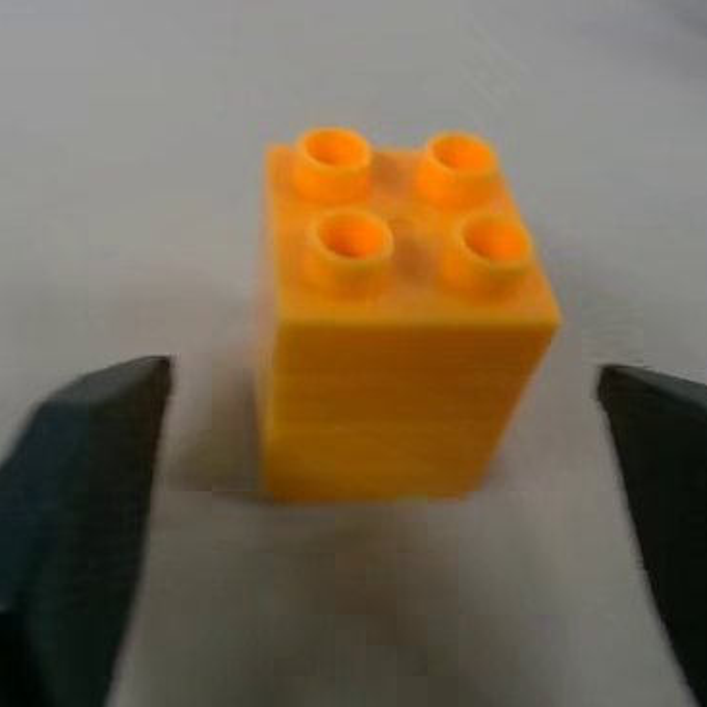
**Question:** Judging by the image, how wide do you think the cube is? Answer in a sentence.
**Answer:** The cube measures 3.5 centimeters across.

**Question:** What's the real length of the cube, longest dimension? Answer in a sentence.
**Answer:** Lengthwise, the cube comes in at around 5.3 centimeters.

